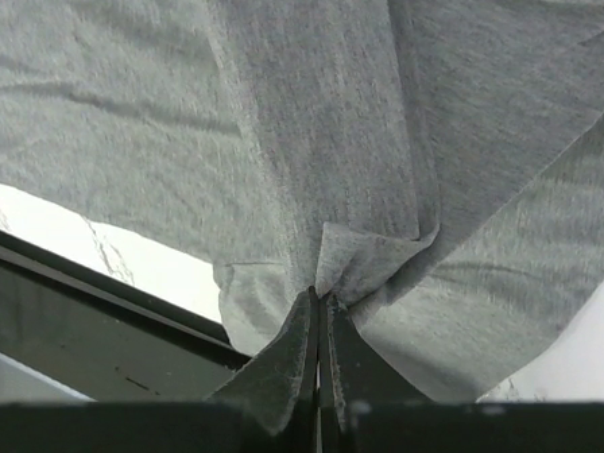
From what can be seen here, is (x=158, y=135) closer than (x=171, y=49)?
No

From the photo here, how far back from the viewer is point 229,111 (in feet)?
0.95

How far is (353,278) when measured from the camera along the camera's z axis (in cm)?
15.3

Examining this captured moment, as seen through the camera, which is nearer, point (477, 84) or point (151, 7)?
point (477, 84)

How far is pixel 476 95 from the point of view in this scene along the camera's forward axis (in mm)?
213

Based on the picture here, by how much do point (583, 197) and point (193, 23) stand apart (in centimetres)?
21.0

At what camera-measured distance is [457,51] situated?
21.2 cm

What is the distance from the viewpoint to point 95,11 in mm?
297

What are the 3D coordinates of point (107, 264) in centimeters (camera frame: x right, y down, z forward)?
(-14.7, 2.9, 40.4)

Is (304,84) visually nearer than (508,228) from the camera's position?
Yes

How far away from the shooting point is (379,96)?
212 millimetres

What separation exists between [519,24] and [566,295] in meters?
0.13

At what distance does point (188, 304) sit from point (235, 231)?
8.7cm

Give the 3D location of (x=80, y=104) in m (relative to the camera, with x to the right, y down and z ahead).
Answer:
(-0.138, -0.076, 0.334)

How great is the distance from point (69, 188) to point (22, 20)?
0.11 m

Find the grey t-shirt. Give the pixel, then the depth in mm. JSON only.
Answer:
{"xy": [101, 41], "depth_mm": 304}

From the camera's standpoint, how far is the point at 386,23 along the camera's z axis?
20.7 cm

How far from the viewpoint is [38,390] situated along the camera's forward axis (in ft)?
1.76
